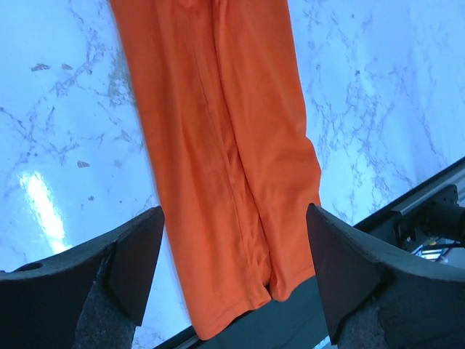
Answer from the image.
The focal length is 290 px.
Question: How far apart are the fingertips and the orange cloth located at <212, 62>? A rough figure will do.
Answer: About 223 millimetres

